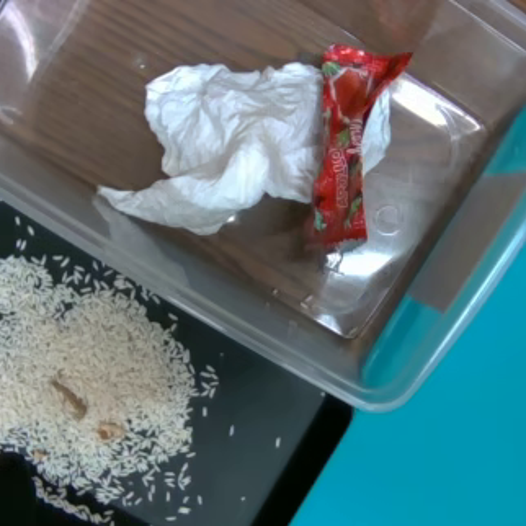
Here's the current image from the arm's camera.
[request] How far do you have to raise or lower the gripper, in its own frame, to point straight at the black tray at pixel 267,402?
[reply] 140 mm down
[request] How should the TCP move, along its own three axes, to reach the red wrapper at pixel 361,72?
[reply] 41 mm right, 54 mm up, 256 mm forward
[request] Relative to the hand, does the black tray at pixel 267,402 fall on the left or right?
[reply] Left
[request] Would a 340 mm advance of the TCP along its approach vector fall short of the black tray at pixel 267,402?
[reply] No
